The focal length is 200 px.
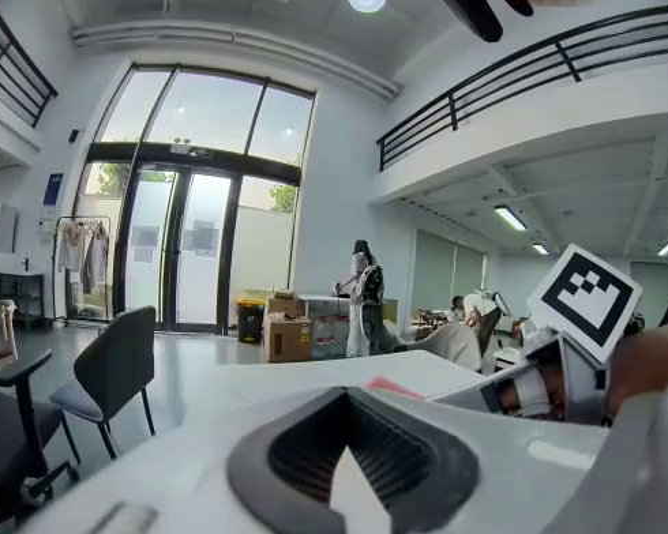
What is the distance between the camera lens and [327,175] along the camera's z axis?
2994 millimetres

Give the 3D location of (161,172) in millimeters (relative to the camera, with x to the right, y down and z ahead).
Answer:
(-2332, -1334, 2264)

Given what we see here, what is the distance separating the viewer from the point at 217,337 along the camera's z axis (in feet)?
8.099

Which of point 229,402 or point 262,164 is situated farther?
point 262,164

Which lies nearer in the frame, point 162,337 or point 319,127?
point 162,337

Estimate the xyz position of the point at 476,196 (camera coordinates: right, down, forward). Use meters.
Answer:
(2.161, -1.122, 2.734)

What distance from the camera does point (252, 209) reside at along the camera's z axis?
281.0 cm

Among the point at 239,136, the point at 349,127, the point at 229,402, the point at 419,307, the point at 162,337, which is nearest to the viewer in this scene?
the point at 229,402

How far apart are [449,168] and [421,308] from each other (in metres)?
2.690

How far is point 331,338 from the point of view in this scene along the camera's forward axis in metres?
2.393

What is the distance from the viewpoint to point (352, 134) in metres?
3.150

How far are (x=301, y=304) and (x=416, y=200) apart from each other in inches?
103.33

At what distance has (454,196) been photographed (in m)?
2.930

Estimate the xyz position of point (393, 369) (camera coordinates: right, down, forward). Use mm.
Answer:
(160, 277, 503)

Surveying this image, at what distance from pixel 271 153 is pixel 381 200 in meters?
1.801

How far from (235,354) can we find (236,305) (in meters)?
0.808

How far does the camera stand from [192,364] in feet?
5.443

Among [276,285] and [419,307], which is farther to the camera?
[419,307]

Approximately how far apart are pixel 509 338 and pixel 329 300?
4.796 metres

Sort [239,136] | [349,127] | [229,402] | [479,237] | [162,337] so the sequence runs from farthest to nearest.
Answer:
[479,237], [349,127], [239,136], [162,337], [229,402]

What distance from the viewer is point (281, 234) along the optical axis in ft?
9.713

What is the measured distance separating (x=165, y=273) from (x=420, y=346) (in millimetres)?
2994

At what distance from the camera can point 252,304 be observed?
2.482 m
